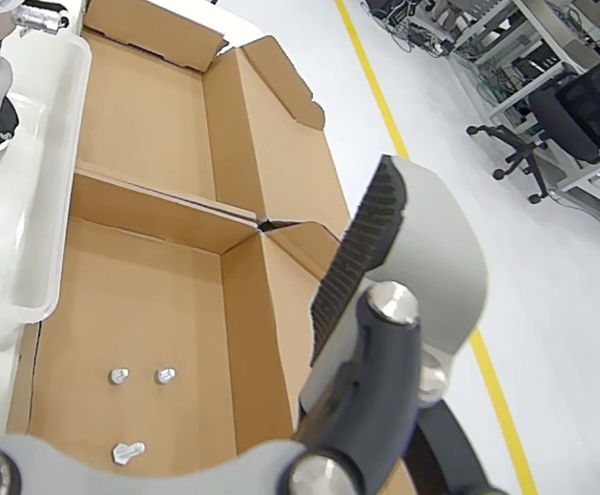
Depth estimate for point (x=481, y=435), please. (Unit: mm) 1987 millimeters
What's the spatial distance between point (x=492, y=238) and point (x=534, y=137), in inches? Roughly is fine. 53 inches
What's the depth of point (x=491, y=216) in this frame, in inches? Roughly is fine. 119 inches
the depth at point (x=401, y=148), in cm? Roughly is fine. 274 centimeters
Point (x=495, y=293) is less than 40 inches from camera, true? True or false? false
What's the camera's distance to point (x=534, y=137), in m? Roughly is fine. 3.78 meters
